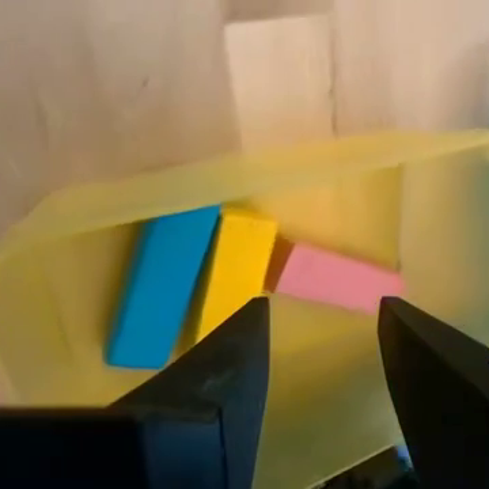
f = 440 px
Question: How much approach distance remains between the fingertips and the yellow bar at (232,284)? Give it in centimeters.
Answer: 6.7 centimeters.

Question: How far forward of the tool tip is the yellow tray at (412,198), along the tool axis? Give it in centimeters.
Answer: 13.2 centimeters.

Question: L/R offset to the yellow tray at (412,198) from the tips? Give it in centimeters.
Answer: Right: 5.5 centimeters.

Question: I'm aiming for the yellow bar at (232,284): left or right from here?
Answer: Left.

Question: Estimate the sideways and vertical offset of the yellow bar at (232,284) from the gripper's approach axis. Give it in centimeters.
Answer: Left: 3.3 centimeters, then down: 2.3 centimeters.

